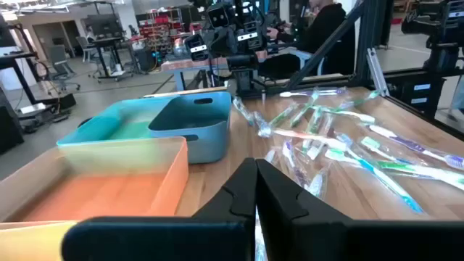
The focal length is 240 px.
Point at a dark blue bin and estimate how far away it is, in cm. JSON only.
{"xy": [192, 118], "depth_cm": 58.0}
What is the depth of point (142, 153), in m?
0.396
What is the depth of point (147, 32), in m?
5.003
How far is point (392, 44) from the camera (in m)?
4.642
